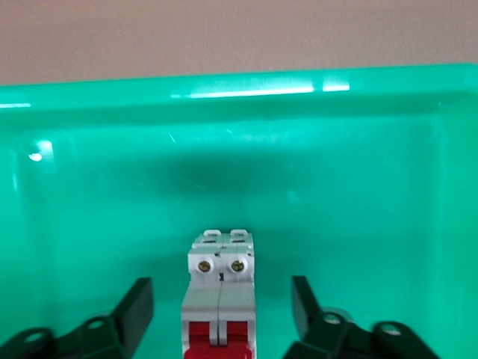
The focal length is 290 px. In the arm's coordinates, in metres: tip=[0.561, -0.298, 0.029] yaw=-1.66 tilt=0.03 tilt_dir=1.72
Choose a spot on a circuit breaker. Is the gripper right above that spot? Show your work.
Circuit breaker: pixel (222, 295)
Spot straight below the gripper: (221, 286)
Gap right in the image: about 0.003 m
Gap up in the image: about 0.005 m (as if seen from straight overhead; perspective puts the point's pixel below the landing spot)
Image right, in the arm's axes = (cos(yaw), sin(yaw)) = (cos(-1.66), sin(-1.66)) = (-0.089, -0.996)
Image up, in the arm's axes = (-sin(yaw), cos(yaw)) = (0.996, -0.089)
Move = gap right * image right + gap up * image up = 0.003 * (-0.089, -0.996) + 0.005 * (0.996, -0.089) = (0.005, -0.003) m
New position = tip + move = (0.561, -0.298) + (0.005, -0.003) = (0.566, -0.301) m
Distance to move = sqrt(0.005^2 + (-0.003)^2) = 0.006 m
Lined up (within 0.02 m)? 0.006 < 0.02, so yes
